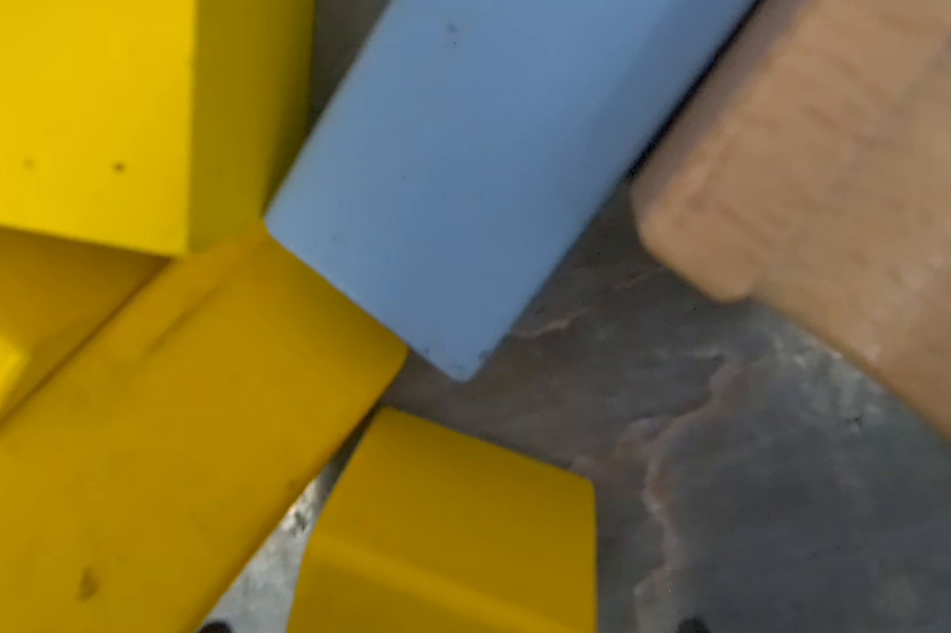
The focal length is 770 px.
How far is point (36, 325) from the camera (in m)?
0.080
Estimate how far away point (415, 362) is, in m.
0.102
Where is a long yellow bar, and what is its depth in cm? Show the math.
Location: (104, 519)
Endpoints: (14, 411), (226, 589)
Size in pixels = sqrt((226 - 14)**2 + (589 - 411)**2) = 277 px
Real size ~ 2.9 cm
Depth = focal length * real size / size in pixels = 770 * 2.9 / 277 = 8.1 cm
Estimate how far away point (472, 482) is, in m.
0.092
